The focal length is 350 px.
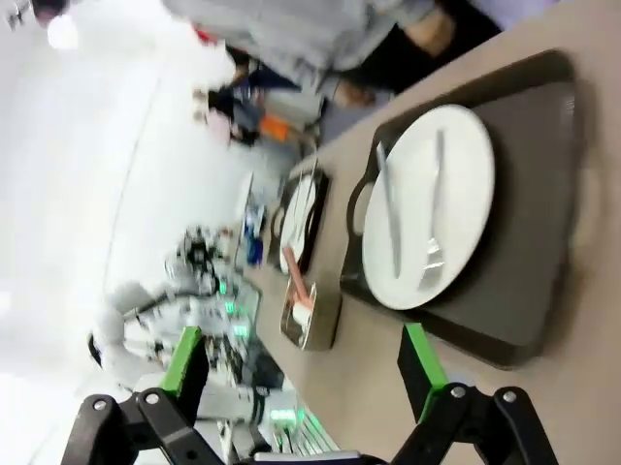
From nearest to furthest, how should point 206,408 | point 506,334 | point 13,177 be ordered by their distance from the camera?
point 506,334 → point 206,408 → point 13,177

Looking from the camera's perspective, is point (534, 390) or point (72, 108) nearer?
point (534, 390)

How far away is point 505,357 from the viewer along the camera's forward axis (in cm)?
26.7

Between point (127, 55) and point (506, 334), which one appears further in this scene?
point (127, 55)

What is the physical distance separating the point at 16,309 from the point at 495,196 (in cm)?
649.7

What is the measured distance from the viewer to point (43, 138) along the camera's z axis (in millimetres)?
4345

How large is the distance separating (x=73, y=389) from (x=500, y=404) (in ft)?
21.669

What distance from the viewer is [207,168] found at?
5.558 meters

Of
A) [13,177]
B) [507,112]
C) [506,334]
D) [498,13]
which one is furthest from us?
[13,177]

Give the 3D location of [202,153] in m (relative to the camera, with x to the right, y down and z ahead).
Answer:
(-1.805, -1.393, 5.513)

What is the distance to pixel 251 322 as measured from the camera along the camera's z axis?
2193 mm

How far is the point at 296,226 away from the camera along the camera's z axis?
0.973 m

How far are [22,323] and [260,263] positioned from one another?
16.023 feet

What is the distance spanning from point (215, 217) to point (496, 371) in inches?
224.09

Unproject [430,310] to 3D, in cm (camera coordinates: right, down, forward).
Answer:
(13.8, 8.5, 39.1)

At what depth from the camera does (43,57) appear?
4092 mm

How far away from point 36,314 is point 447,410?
250.98 inches

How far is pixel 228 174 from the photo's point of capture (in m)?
5.671

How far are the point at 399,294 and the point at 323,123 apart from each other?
4487 mm

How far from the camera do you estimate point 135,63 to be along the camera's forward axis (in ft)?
16.064

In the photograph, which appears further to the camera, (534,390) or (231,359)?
(231,359)

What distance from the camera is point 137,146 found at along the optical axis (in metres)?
5.084

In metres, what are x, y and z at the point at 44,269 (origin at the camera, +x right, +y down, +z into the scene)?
(-4.289, 0.510, 4.486)
